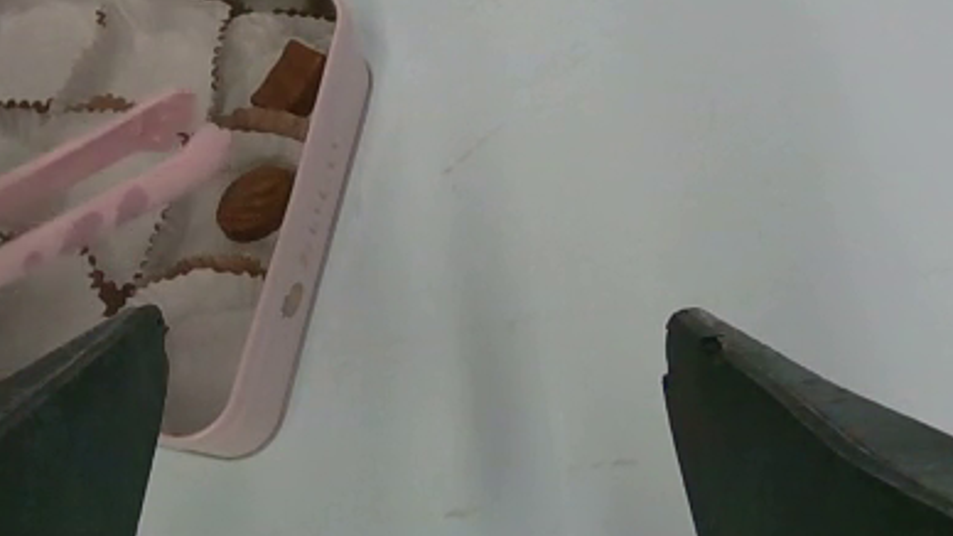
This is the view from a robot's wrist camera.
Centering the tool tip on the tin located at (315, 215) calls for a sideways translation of 1.5 inches left.
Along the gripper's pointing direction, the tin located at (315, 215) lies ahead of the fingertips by 5.9 inches.
